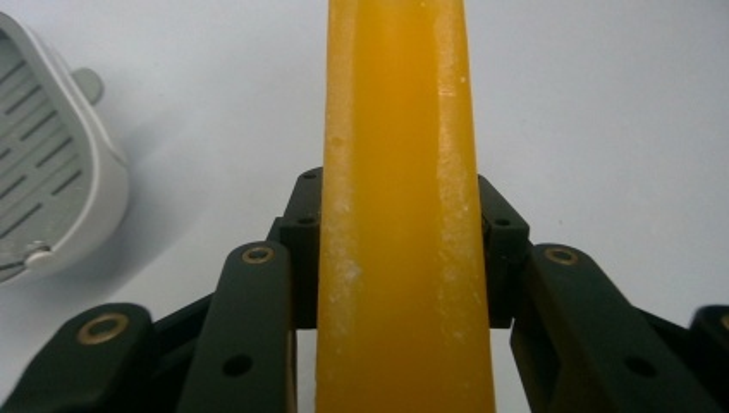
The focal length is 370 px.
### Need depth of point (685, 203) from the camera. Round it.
22cm

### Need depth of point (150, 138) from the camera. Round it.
21cm

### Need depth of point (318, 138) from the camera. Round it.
22cm

